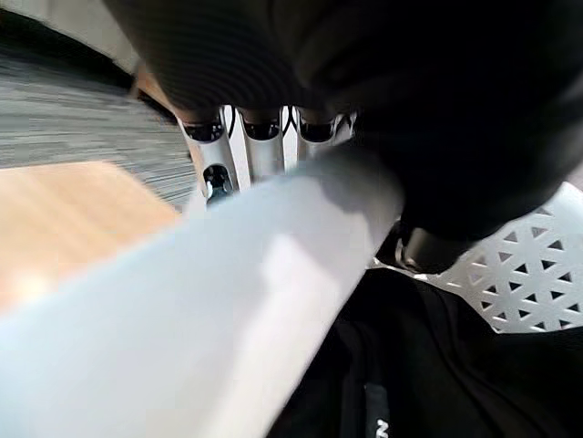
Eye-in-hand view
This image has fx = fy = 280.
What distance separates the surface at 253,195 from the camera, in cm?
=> around 7.3 centimeters
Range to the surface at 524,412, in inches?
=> around 5.3 inches
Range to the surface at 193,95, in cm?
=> around 8.6 centimeters
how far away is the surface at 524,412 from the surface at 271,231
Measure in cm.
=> around 15.7 centimeters
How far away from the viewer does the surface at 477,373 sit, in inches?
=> around 6.0 inches
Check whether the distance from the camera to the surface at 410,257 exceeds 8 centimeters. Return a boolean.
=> true
